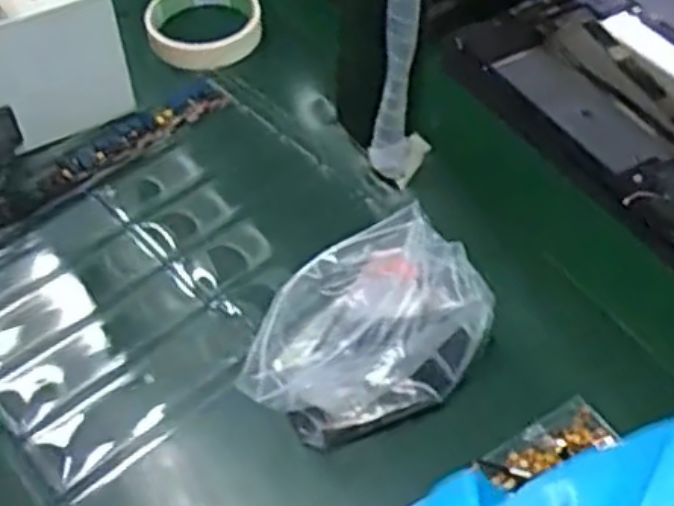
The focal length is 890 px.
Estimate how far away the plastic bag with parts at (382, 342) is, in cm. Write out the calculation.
Endpoints: (287, 418), (462, 244)
True size ≈ 13.1 cm
Apparent size = √((462 − 287)² + (418 − 244)²) = 247 px
Depth = focal length × true size / apparent size = 890 × 13.1 / 247 = 47.2 cm
